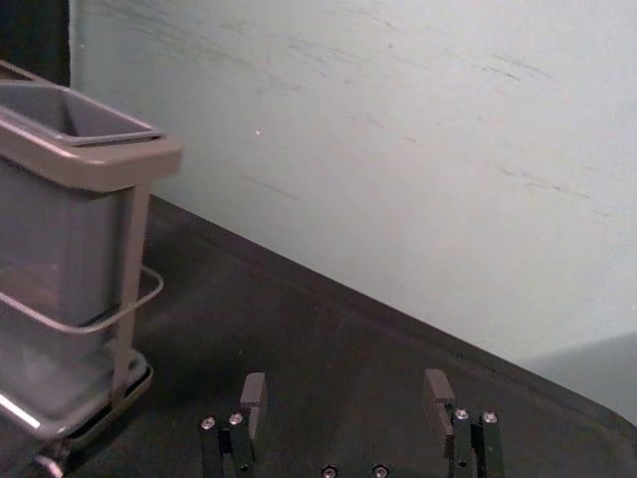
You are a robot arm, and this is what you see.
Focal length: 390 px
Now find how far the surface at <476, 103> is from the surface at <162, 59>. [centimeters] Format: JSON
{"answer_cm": 55.4}

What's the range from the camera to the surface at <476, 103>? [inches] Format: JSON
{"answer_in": 23.1}

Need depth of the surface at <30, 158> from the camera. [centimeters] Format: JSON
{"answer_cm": 13.7}

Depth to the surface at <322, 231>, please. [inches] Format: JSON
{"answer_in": 29.0}

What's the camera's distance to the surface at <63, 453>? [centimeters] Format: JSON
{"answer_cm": 19.4}

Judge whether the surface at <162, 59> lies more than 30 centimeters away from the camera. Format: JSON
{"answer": true}

